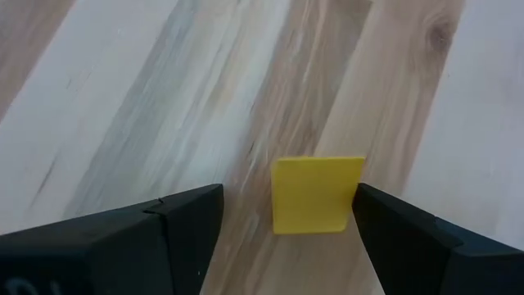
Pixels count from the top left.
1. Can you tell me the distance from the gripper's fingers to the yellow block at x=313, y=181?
12 mm
